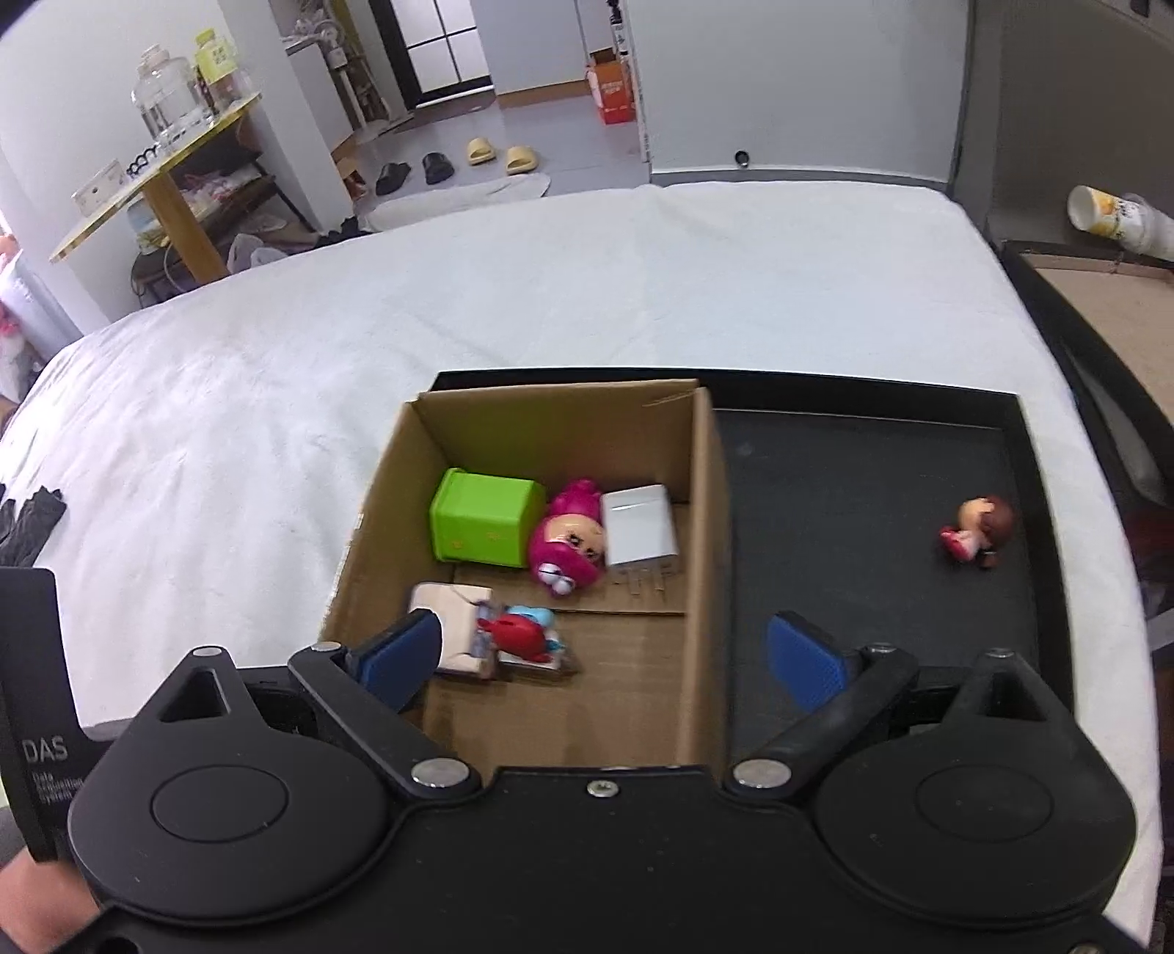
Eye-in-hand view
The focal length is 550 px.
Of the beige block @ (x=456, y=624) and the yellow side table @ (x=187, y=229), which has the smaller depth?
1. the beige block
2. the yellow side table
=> 1
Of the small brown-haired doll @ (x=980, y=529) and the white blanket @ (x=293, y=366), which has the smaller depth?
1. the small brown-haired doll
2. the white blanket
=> 1
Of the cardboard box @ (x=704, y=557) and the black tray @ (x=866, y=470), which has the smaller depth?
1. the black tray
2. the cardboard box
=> 2
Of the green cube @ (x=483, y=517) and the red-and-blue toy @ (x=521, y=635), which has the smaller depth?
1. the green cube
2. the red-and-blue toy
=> 2
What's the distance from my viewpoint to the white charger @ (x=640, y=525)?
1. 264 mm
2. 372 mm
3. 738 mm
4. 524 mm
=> 1
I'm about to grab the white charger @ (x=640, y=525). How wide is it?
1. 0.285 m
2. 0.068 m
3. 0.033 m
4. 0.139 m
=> 3
